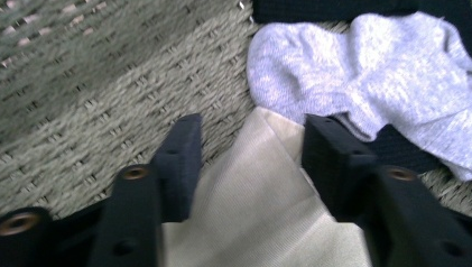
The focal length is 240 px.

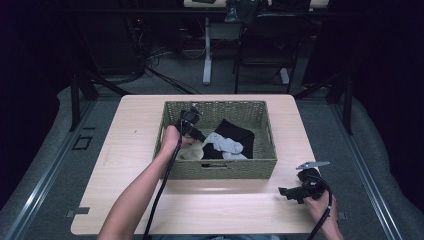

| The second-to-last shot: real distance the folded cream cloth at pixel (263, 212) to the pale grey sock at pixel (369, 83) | 91 millimetres. |
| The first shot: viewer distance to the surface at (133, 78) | 140 millimetres. |
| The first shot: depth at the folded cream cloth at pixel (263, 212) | 124 millimetres. |
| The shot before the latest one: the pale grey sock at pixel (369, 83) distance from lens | 133 millimetres. |
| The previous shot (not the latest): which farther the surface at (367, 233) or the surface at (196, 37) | The surface at (196, 37). |
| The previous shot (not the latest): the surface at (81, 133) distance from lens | 133 millimetres. |
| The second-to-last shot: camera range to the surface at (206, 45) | 148 millimetres. |
